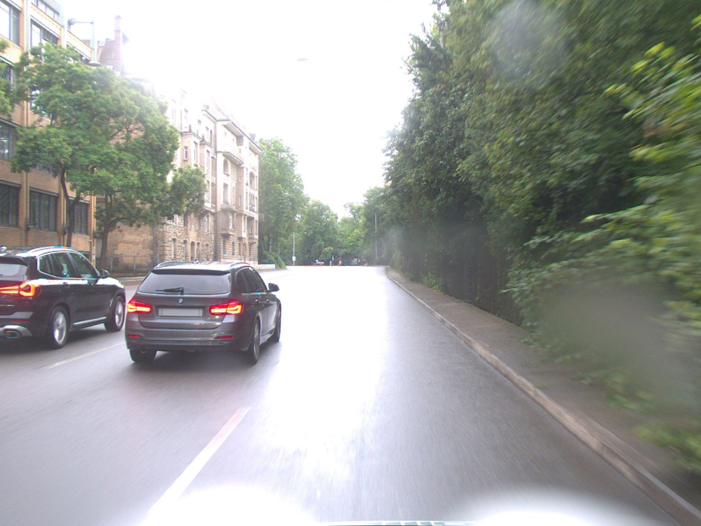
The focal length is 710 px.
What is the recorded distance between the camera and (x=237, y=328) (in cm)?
928

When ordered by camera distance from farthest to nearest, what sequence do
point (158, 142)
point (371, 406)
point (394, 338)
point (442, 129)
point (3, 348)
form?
point (158, 142) → point (442, 129) → point (394, 338) → point (3, 348) → point (371, 406)

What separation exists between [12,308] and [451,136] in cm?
1367

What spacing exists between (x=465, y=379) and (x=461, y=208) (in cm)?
1471

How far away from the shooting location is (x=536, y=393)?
26.0 ft

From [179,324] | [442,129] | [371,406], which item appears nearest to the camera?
[371,406]

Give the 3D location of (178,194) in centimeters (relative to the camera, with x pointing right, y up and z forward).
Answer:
(-1395, 527, 5819)

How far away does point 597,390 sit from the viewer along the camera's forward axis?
7407mm

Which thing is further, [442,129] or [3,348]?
[442,129]

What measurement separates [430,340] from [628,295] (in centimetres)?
565

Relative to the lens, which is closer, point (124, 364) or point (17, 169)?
point (124, 364)

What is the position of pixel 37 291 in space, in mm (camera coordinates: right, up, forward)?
(-4769, -410, 11014)

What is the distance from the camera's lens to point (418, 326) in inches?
637

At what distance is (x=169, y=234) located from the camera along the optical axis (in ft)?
230

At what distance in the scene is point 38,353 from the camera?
11253 mm

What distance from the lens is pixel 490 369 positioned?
32.7 feet

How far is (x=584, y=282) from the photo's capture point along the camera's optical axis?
8974 millimetres

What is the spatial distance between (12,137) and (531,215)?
48475 millimetres

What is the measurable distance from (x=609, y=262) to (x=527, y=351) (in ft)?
12.0

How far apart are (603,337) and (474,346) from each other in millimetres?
4005

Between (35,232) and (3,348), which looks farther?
(35,232)

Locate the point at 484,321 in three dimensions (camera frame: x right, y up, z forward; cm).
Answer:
(292, -122, 1529)

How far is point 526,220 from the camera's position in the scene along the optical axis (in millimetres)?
10681
